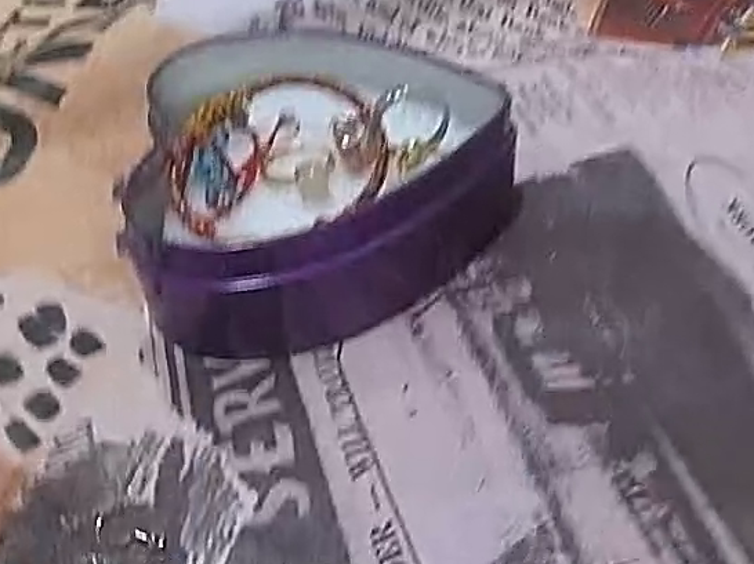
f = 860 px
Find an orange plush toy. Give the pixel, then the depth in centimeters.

no orange plush toy in view

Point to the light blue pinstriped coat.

light blue pinstriped coat not found

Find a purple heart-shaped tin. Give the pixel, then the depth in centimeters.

(321, 293), 19.0cm

